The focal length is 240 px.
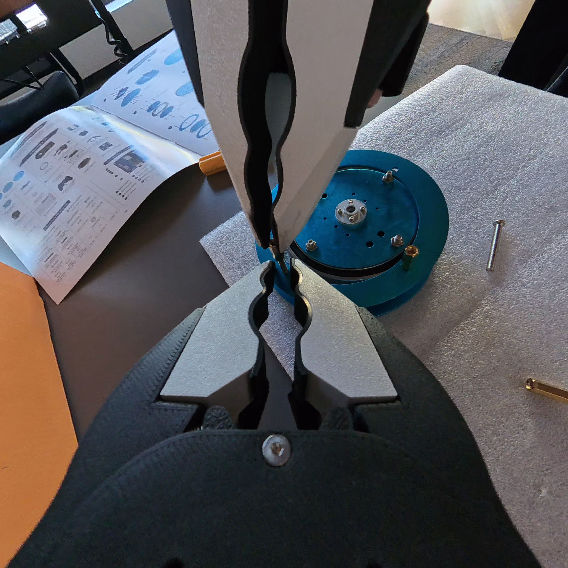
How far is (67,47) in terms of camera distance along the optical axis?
201.4cm

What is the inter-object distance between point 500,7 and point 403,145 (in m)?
2.388

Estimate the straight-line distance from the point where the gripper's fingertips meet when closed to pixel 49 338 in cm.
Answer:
20.6

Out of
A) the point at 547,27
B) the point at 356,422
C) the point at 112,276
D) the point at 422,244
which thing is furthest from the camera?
the point at 547,27

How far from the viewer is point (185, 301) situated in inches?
7.37

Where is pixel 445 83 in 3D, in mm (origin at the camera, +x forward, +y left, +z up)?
(227, -154, 191)

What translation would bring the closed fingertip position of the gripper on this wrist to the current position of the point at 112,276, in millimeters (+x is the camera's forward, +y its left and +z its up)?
(63, 155, -8)

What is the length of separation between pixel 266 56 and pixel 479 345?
0.554 feet

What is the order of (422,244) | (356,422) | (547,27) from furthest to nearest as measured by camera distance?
(547,27) → (422,244) → (356,422)

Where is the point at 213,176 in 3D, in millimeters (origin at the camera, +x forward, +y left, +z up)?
(247, 73, 112)

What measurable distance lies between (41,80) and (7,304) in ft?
5.986

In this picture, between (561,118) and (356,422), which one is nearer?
(356,422)

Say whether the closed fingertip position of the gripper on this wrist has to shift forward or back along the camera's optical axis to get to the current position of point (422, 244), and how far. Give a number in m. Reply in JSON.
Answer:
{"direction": "back", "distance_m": 0.019}

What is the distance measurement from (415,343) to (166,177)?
25.8 cm

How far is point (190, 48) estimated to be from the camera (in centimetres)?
8.9

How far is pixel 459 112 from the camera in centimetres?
20.7

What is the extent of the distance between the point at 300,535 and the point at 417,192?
16.7cm

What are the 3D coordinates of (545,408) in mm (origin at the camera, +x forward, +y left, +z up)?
(113, -124, -59)

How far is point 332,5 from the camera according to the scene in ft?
0.215

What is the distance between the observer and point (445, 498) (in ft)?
0.143

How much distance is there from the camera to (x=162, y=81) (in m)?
0.345

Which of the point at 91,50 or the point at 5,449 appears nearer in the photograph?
the point at 5,449

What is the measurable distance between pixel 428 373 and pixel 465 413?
79 millimetres

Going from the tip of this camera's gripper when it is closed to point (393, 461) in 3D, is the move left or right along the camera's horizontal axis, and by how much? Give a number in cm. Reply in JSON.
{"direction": "right", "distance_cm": 2.3}

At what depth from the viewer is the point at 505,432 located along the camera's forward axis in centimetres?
11.3

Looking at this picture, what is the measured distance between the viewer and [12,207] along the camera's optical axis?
27.8 cm

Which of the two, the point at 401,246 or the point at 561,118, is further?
the point at 561,118
